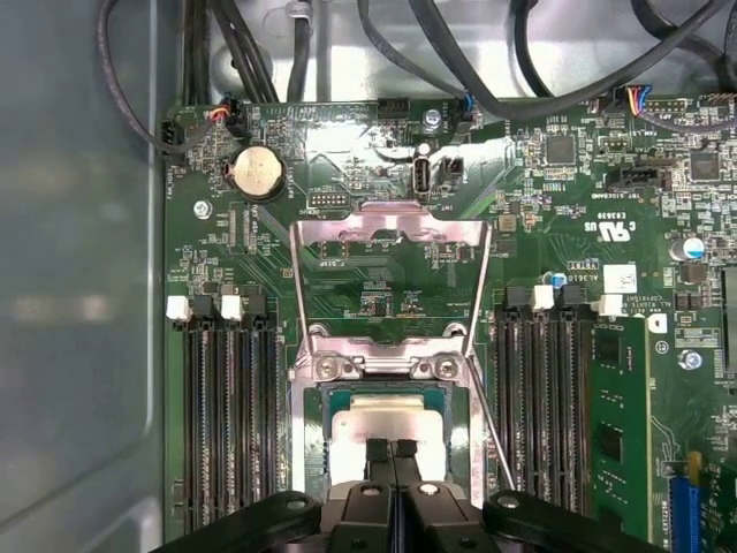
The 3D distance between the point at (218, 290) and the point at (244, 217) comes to 3.2 cm.
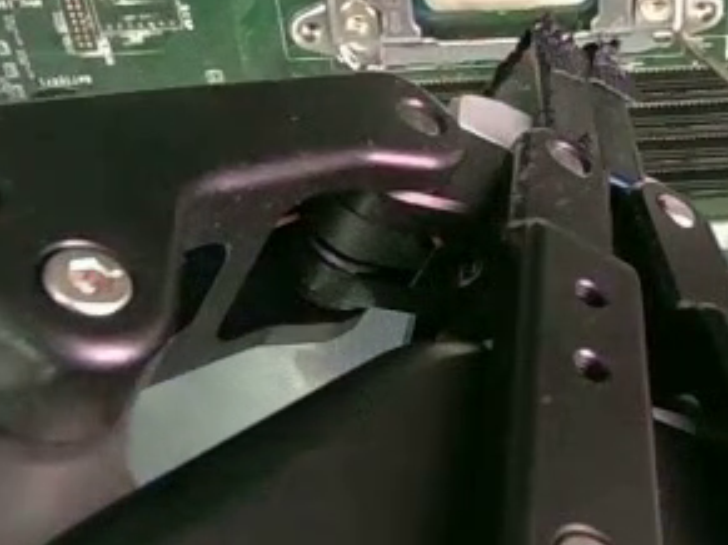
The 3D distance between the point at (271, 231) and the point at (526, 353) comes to 3.0 cm.
